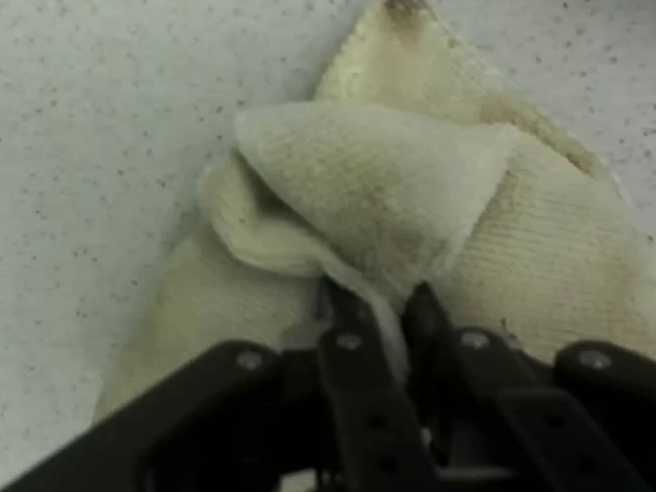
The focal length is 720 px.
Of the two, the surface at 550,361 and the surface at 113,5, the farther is the surface at 113,5.
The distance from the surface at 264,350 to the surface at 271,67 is 105 mm.
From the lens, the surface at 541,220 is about 165 mm away.
